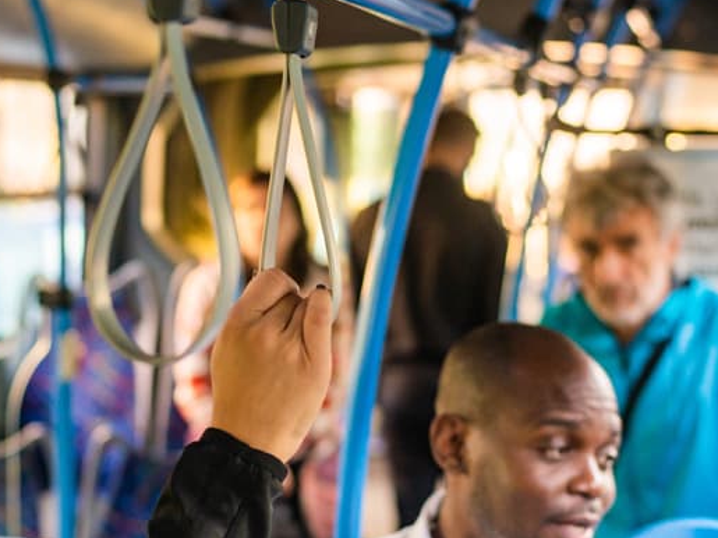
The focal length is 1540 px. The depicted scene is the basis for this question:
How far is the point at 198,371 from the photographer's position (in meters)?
4.73

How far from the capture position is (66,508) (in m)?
3.77

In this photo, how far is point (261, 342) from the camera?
1.07 meters

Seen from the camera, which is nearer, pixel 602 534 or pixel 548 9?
pixel 548 9

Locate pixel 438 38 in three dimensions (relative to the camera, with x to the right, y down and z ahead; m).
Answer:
(0.11, -0.31, 2.11)

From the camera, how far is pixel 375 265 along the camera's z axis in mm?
2316

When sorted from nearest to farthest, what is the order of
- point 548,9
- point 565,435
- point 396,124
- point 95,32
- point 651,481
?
1. point 565,435
2. point 548,9
3. point 651,481
4. point 95,32
5. point 396,124

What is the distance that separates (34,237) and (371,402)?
3558mm

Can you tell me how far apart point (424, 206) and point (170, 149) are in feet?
7.27

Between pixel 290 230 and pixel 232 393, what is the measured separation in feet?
12.0

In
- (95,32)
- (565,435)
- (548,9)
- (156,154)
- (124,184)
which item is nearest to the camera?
(124,184)

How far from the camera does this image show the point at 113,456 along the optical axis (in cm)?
538

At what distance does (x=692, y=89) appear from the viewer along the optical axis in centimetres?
1049

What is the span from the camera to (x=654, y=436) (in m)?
3.33

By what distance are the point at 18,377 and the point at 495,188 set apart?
2.19 metres

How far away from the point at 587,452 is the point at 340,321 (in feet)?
7.99

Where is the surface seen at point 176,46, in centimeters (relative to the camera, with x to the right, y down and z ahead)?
(-11, -13, 89)

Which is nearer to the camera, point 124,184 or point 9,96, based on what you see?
point 124,184

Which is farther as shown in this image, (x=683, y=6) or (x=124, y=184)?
(x=683, y=6)

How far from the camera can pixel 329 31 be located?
19.9 ft

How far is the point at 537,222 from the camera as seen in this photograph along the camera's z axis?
3686 mm

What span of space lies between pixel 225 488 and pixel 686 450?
2.39 m

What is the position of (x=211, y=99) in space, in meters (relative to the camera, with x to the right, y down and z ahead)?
(-0.61, -0.70, 6.34)
